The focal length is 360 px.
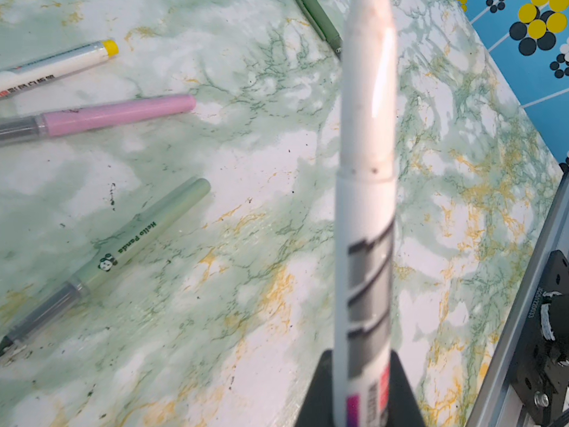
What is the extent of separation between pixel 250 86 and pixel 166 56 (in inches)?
2.36

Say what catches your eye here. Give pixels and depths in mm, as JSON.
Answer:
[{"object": "white pen", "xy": [368, 111], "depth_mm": 50}]

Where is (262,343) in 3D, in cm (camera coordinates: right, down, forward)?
(-1.0, 7.2, 23.9)

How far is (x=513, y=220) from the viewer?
408mm

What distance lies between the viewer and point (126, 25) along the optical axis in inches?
9.91

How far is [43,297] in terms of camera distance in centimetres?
20.1

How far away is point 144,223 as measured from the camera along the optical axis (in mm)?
220

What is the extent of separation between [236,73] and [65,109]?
0.111 meters

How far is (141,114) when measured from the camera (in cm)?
23.6

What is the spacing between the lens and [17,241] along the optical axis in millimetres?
202

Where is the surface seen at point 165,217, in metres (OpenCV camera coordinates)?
(-0.065, 0.000, 0.225)

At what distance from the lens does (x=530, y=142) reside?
0.488 metres

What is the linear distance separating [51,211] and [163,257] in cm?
5.7

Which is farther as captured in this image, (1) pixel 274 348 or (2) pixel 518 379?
(2) pixel 518 379

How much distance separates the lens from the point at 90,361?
0.202 meters

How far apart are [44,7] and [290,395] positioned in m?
0.261

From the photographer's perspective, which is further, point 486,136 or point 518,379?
point 486,136

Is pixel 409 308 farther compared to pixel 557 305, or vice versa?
pixel 557 305
